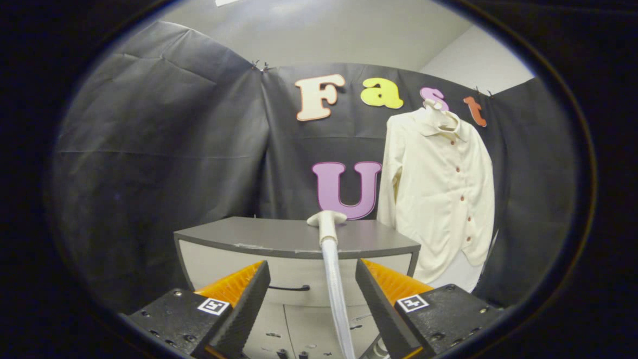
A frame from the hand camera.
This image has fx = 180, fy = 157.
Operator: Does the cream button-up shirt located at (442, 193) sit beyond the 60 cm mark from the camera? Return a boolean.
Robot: false
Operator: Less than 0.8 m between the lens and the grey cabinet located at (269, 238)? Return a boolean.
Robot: true
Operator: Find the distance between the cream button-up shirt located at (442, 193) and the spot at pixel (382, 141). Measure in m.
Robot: about 0.466 m
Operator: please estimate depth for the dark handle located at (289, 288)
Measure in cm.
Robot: about 26.2 cm
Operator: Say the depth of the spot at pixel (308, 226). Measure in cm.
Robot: about 43.7 cm
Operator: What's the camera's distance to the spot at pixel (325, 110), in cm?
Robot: about 83.4 cm
